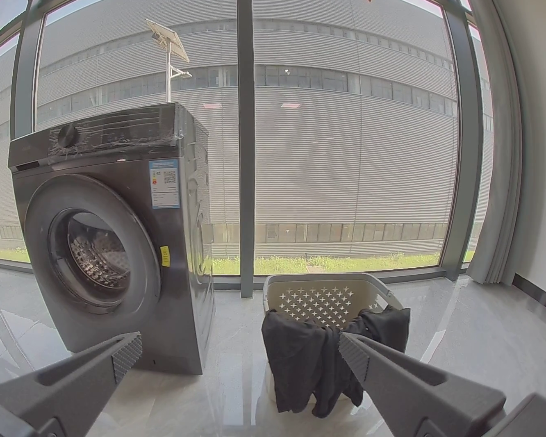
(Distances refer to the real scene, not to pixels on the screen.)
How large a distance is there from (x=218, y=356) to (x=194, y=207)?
58.6 cm

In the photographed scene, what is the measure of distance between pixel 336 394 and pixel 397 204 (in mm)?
1160

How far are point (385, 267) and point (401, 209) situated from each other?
15.67 inches

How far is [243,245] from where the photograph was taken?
1.03 meters

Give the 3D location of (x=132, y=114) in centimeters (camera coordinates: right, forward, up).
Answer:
(-30.3, 38.1, 23.9)

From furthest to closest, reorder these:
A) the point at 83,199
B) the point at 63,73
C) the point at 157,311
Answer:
the point at 63,73 → the point at 157,311 → the point at 83,199

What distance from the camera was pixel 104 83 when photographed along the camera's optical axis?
0.85 meters

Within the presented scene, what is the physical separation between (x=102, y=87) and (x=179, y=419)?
1.59m

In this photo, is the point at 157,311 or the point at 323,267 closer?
the point at 157,311

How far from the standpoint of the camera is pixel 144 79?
89.1 cm

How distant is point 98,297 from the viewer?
1.614ft

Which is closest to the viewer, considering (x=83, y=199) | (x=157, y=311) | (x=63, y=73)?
(x=83, y=199)

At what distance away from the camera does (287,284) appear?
68.1cm

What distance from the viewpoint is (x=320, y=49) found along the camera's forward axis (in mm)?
964

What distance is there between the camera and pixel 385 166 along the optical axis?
3.908 ft

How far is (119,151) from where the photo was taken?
38.9 centimetres

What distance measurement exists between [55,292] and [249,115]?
1013 millimetres

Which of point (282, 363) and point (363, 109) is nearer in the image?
point (282, 363)

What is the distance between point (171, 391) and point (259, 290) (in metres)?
0.73

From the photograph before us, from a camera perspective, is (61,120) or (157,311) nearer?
(157,311)

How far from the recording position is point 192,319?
524 millimetres

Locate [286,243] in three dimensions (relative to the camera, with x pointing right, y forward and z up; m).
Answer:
(0.078, 1.224, -0.141)

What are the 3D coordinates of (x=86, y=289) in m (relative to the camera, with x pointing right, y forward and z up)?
(-0.578, 0.488, -0.224)
